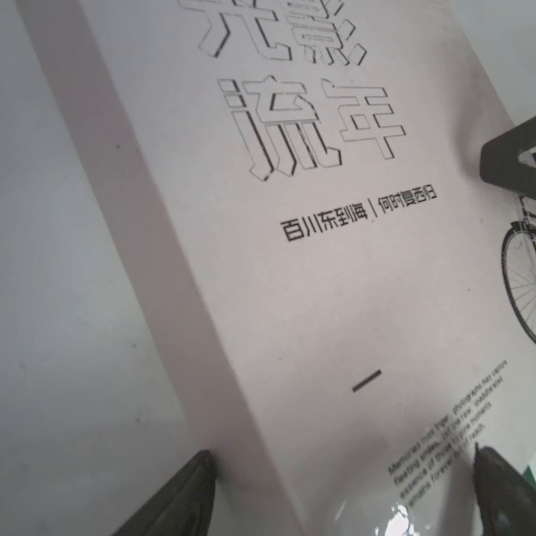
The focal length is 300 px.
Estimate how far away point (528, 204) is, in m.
0.156
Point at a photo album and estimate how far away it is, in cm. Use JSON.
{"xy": [340, 302], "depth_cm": 9.6}
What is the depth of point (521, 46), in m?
0.283
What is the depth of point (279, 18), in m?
0.118
